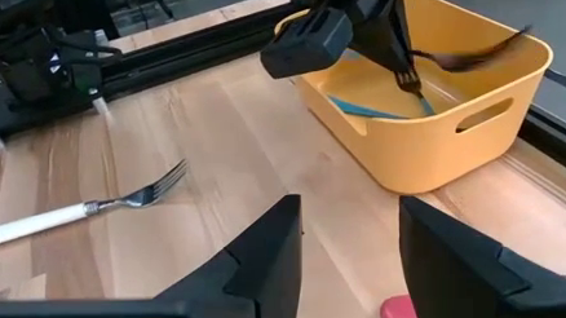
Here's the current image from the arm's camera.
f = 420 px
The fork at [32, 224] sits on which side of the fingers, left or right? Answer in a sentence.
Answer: For alignment with the fork at [32, 224], the direction of travel is left.
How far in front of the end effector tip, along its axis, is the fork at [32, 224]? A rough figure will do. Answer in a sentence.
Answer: Along the tool axis, the fork at [32, 224] sits beyond the tool tip by 0.18 meters.
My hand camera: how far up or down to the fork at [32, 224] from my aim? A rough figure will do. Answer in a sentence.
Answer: In the gripper's frame, the fork at [32, 224] sits relative to its pointing line, up or down, at 0.12 meters down.
